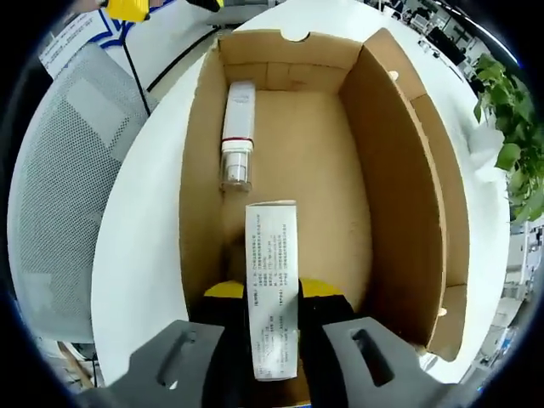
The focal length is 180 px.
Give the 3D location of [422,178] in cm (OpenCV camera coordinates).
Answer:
(10.8, -1.6, 9.5)

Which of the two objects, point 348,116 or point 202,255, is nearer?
point 202,255

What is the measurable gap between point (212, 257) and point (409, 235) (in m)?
0.151

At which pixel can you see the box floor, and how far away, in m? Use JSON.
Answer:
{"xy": [323, 170], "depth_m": 0.173}

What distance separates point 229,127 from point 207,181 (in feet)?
0.203

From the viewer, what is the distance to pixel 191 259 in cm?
8.1

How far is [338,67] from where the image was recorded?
0.497ft

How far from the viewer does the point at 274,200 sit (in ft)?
0.539

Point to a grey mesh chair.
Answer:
(59, 170)

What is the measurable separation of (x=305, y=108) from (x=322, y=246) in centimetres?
15.5

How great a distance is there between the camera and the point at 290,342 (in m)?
0.076

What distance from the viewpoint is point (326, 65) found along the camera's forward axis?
0.149 metres

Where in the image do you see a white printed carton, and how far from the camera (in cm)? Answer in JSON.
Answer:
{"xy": [272, 255], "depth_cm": 9.2}

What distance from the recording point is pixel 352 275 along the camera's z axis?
0.151 m

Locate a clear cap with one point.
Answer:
[236, 168]

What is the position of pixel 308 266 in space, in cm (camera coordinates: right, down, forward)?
(3.2, 6.0, 15.2)

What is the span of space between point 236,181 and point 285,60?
137mm

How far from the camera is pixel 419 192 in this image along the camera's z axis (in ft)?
0.325

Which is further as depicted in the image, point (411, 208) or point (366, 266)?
point (366, 266)

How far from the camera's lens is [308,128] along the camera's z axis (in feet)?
0.599

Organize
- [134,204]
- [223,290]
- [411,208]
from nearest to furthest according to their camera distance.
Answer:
[223,290] → [411,208] → [134,204]
